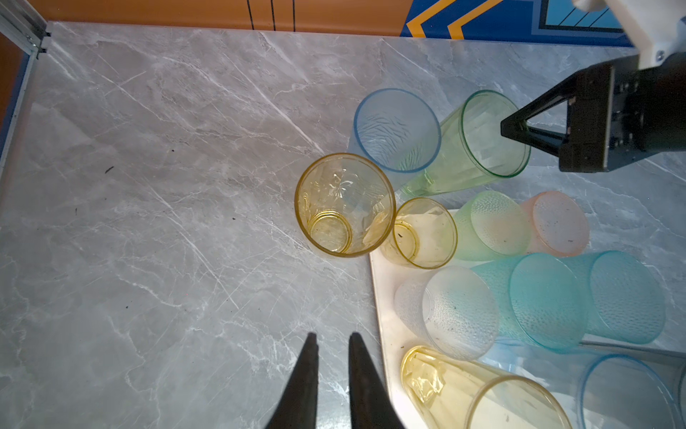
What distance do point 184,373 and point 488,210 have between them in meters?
0.38

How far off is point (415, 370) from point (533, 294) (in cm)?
13.7

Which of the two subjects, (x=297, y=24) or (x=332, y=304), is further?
(x=297, y=24)

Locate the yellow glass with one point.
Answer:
(345, 204)

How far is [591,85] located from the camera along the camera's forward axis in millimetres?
165

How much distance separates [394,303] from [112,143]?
0.43 metres

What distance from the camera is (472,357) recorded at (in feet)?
0.69

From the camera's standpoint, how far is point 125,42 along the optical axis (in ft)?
1.22

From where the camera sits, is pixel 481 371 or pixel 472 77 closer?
pixel 481 371

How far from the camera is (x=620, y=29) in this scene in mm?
503

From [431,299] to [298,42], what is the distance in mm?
420

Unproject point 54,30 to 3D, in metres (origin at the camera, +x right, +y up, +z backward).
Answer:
(-0.423, 0.254, -0.362)

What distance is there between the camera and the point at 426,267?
9.81 inches

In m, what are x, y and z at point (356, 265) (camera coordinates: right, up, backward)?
(0.030, -0.069, -0.323)

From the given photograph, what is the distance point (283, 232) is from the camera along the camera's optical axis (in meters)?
0.32

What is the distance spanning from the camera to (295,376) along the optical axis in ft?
0.23

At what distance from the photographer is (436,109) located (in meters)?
0.41
